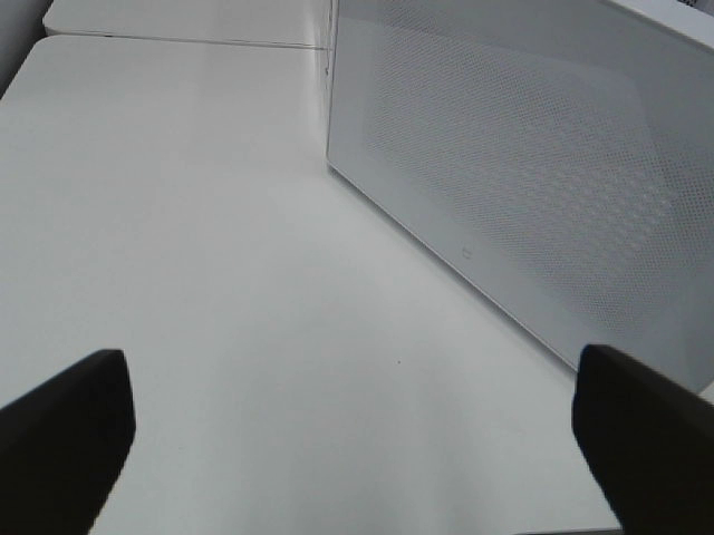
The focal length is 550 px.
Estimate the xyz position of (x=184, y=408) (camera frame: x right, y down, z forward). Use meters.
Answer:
(-0.114, 0.111, 0.371)

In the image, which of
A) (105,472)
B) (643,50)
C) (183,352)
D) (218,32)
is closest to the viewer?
(105,472)

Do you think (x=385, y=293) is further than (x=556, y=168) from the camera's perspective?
Yes

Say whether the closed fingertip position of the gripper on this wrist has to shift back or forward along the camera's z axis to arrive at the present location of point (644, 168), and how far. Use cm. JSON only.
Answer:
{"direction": "forward", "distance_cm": 17.2}

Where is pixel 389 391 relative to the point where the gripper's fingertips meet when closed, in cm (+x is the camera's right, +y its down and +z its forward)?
(2.5, 7.3, 26.8)

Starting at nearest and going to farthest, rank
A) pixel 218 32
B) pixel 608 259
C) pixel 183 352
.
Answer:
pixel 608 259
pixel 183 352
pixel 218 32

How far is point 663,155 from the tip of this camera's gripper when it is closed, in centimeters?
23.8

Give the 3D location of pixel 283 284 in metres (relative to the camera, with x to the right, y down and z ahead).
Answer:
(-0.058, 0.034, 0.447)

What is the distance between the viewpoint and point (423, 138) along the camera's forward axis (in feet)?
1.38

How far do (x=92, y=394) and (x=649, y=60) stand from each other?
0.911ft

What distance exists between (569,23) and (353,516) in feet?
1.00

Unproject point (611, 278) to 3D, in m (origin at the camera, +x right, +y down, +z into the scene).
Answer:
(0.157, 0.021, 0.340)

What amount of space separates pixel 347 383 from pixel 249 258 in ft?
0.46

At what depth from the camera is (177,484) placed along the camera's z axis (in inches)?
13.33

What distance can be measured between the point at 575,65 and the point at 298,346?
0.26 meters

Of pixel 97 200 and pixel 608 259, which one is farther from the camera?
pixel 97 200

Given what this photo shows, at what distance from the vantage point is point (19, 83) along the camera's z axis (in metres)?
0.61

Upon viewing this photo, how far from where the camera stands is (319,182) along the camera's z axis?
533 mm

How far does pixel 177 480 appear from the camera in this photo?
34.0 cm

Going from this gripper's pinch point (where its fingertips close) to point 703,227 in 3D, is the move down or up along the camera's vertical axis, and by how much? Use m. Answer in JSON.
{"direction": "up", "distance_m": 0.039}

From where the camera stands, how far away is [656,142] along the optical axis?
282mm

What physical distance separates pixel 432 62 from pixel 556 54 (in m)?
0.10

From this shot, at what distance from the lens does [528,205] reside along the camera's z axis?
36.8cm

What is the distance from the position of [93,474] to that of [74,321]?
0.35 m

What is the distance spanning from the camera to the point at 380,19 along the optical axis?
401mm

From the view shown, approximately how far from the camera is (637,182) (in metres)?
0.30

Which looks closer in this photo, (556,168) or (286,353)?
(556,168)
